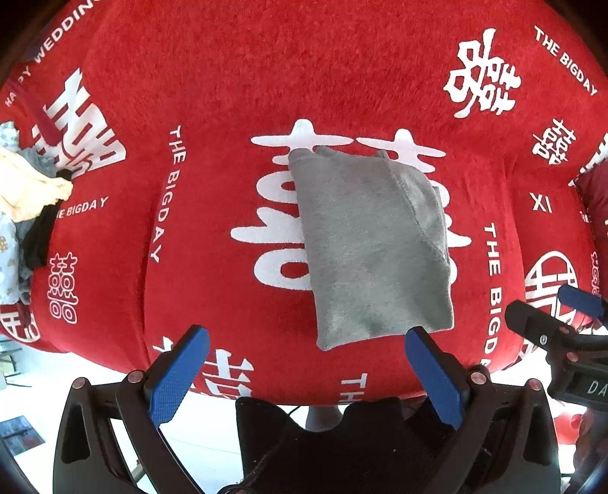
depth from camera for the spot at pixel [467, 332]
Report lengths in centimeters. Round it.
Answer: 32 centimeters
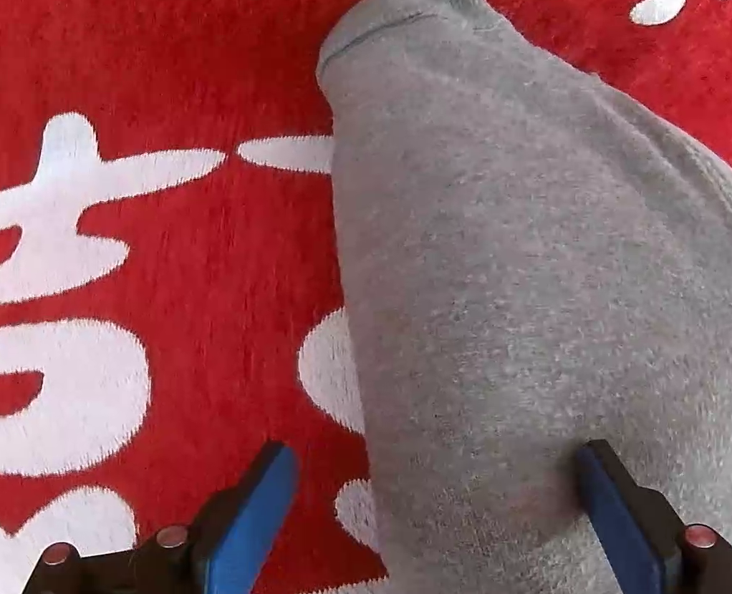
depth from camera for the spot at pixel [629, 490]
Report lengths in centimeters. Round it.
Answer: 8 centimeters
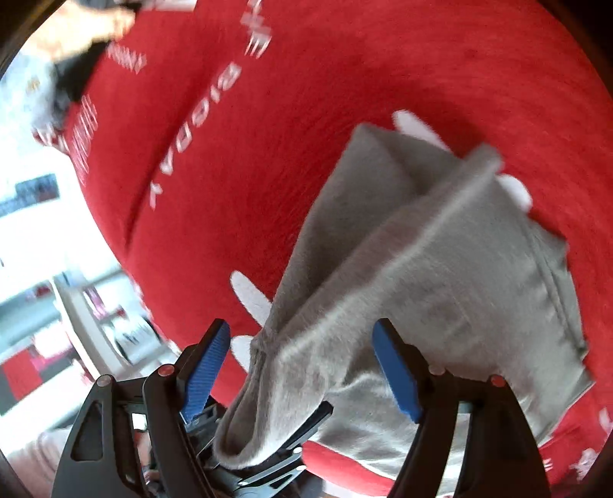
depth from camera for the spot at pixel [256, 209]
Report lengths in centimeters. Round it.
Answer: 19 centimeters
